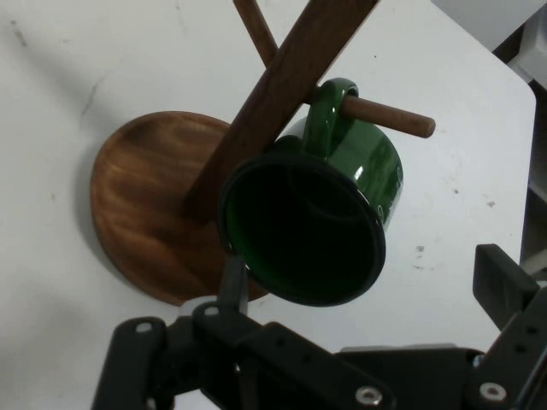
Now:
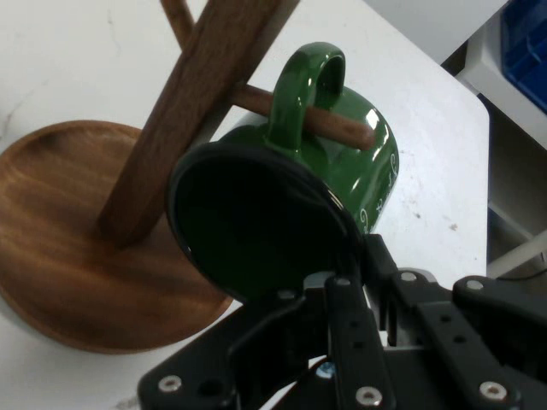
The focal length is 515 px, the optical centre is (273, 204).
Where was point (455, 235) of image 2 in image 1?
[492, 211]
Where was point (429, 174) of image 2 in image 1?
[470, 154]
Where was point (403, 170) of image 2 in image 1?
[444, 150]
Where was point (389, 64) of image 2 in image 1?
[436, 48]
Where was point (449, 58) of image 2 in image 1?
[503, 44]
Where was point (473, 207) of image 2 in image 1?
[513, 186]
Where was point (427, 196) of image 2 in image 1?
[467, 174]
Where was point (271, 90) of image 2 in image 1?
hidden
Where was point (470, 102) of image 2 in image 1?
[518, 87]
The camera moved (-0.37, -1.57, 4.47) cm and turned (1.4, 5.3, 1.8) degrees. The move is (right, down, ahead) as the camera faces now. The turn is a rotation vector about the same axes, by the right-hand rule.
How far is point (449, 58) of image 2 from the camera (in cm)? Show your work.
In image 1: (503, 44)
Lens distortion: small
Corrected for the turn = (503, 44) rotated by (-1.4, -5.3, -1.8) degrees = (442, 57)
Parallax in x = 442 - 449 = -7 px, too small to triangulate
Estimated depth ≈ 118.8 cm
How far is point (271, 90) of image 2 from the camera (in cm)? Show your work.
In image 1: hidden, so can't triangulate
Estimated depth ≈ 48.3 cm
